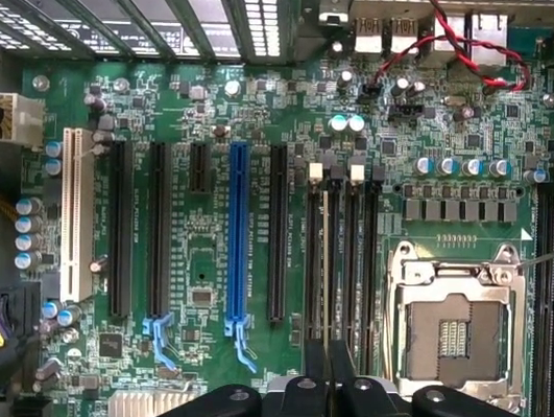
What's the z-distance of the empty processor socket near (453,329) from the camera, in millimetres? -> 218 mm.
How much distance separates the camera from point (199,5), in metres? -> 0.22 m.
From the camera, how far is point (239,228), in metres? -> 0.21 m.
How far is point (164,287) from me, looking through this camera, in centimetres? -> 22 cm.
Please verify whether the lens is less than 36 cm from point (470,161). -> Yep.
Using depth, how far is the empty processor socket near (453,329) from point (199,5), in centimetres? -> 22 cm.
